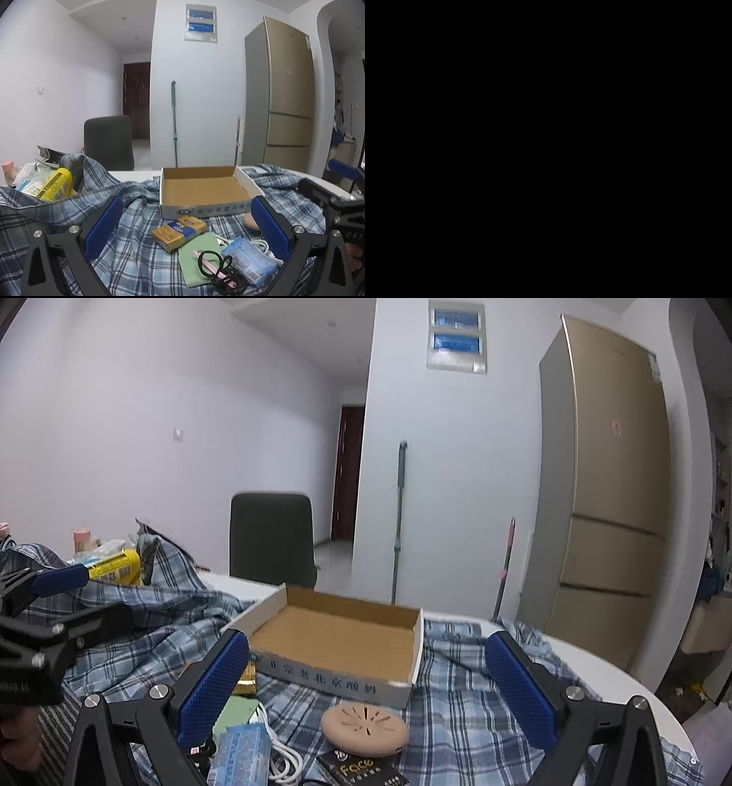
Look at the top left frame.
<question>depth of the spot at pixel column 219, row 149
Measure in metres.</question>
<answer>Looks like 1.56 metres.</answer>
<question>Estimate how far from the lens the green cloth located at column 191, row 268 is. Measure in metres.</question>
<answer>0.18 metres.</answer>
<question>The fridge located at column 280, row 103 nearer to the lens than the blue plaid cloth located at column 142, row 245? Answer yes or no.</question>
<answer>no</answer>
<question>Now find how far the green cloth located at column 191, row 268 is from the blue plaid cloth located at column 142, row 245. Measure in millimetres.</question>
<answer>Estimated: 97 millimetres.</answer>
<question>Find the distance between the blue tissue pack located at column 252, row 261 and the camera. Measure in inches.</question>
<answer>About 6 inches.</answer>
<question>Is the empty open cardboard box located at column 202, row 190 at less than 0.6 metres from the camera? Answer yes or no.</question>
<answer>yes</answer>
